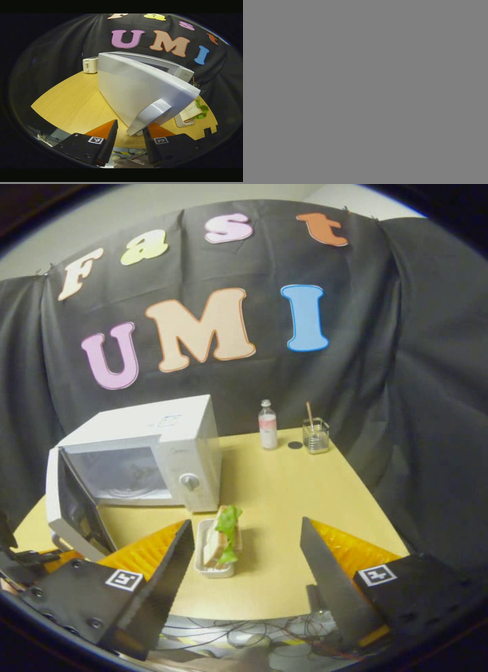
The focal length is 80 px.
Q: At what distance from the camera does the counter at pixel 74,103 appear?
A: 31.6 centimetres
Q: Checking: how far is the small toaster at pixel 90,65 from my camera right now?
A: 59.8 centimetres
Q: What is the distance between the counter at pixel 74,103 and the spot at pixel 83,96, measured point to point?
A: 6.9 centimetres
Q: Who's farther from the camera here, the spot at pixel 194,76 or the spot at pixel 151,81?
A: the spot at pixel 194,76
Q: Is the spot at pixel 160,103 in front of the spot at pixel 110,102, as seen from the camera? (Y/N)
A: Y
